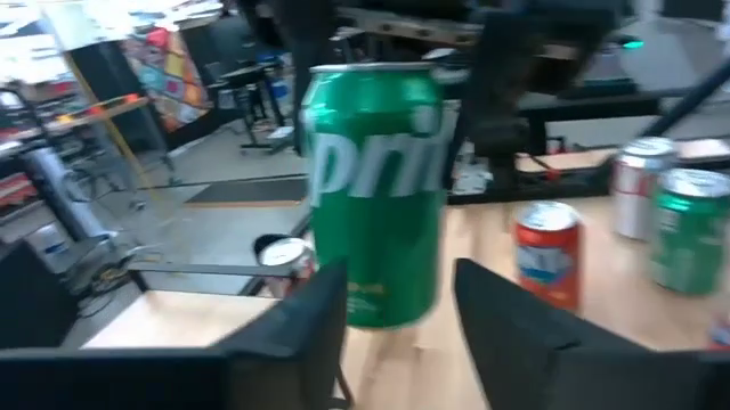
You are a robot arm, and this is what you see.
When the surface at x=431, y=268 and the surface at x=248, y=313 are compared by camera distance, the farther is the surface at x=248, y=313.
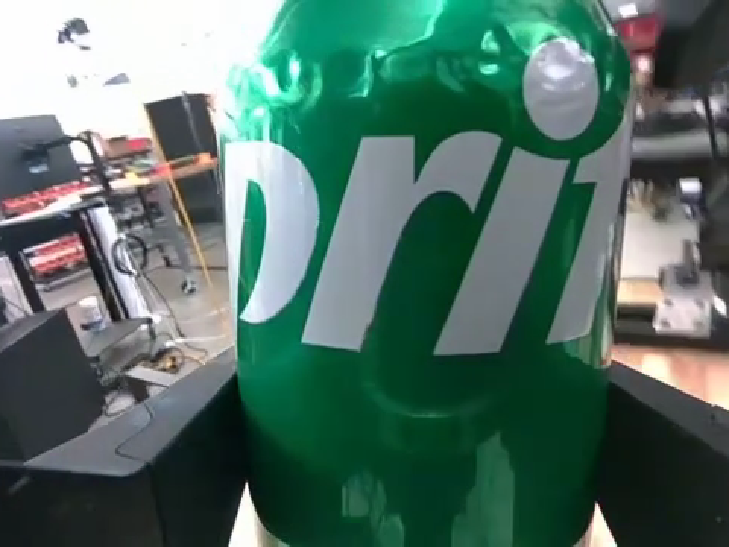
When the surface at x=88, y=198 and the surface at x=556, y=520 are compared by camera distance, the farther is the surface at x=88, y=198.
